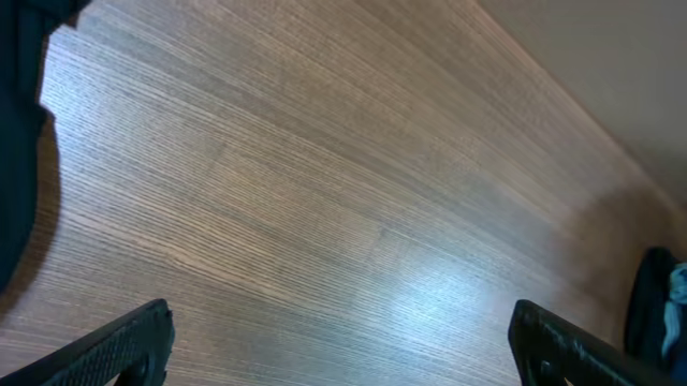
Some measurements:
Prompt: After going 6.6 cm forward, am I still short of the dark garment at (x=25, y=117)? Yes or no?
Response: yes

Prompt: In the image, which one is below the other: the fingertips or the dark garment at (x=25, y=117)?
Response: the fingertips

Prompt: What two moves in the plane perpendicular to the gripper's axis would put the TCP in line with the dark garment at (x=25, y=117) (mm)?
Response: 193 left and 22 up

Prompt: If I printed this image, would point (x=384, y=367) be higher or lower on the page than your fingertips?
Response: lower

